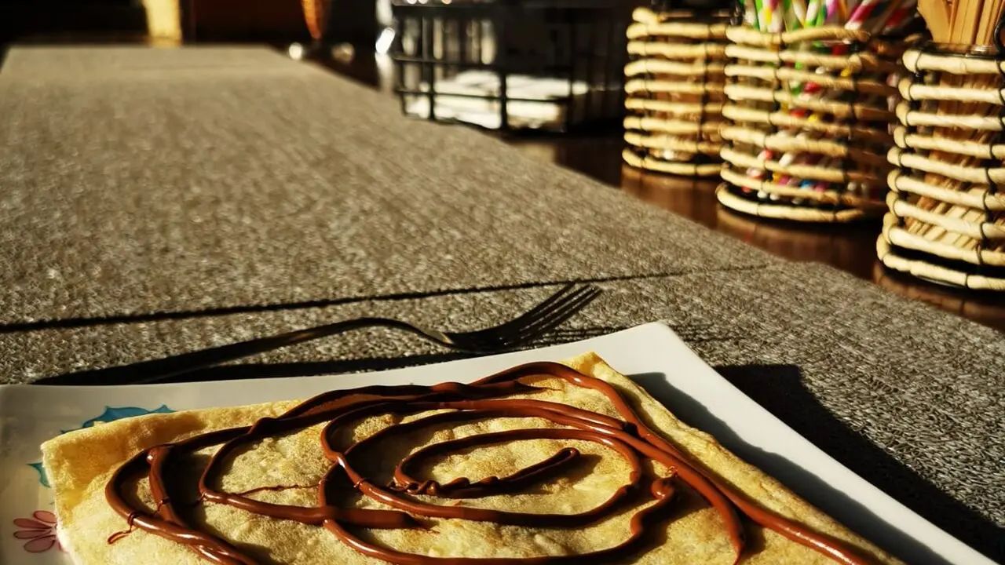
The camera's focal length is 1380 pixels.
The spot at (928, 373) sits 44.9cm from the camera.
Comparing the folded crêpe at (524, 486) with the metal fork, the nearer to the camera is the folded crêpe.
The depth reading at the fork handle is 43.9cm.
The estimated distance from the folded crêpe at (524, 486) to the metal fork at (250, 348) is 13.0cm.
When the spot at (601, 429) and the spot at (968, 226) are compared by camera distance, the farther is the spot at (968, 226).
